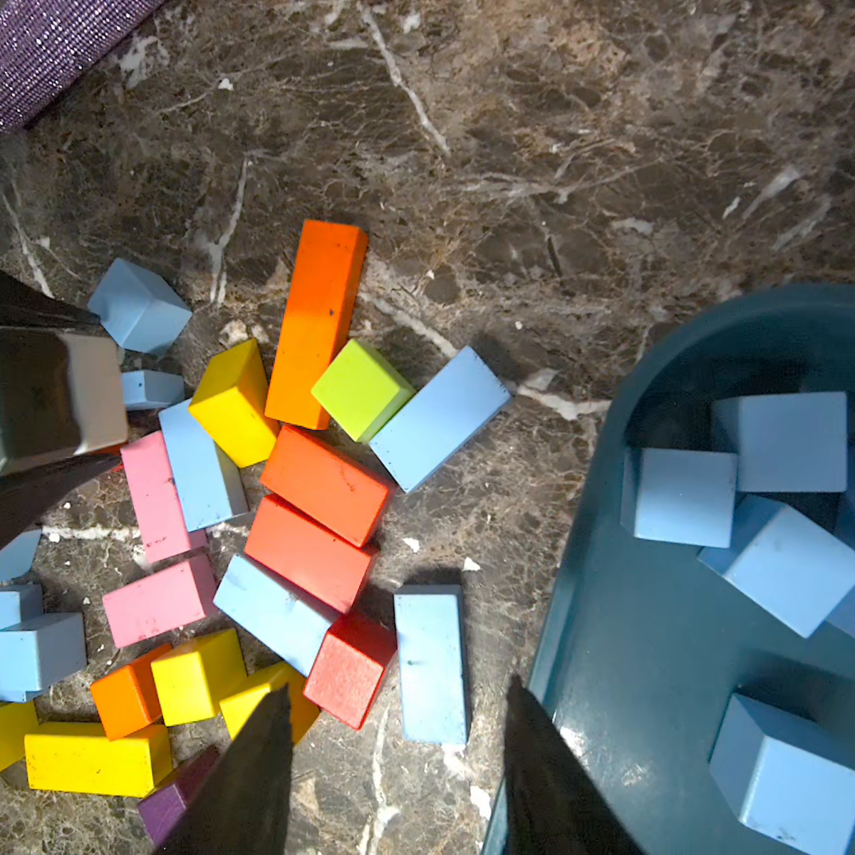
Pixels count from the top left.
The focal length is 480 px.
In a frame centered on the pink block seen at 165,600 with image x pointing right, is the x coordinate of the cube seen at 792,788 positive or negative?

positive

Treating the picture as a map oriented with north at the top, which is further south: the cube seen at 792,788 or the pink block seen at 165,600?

the cube

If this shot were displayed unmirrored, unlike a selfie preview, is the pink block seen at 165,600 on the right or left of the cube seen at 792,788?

left

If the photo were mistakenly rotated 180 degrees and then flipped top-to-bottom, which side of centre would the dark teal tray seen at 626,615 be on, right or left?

left

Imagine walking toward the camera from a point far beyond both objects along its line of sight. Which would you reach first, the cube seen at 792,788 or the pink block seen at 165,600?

the pink block

